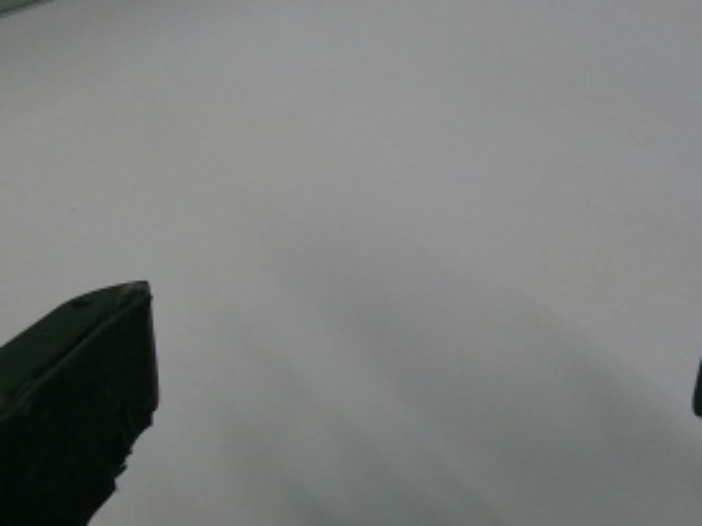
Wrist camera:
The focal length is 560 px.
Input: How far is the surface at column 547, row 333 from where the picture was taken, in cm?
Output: 16.3 centimetres
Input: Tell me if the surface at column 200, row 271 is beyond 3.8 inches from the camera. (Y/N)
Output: Y
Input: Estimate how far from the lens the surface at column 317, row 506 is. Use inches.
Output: 5.3 inches
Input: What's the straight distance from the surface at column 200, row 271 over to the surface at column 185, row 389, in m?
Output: 0.042 metres
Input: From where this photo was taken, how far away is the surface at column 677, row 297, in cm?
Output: 17.0 centimetres
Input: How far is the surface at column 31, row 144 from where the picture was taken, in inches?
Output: 9.0 inches
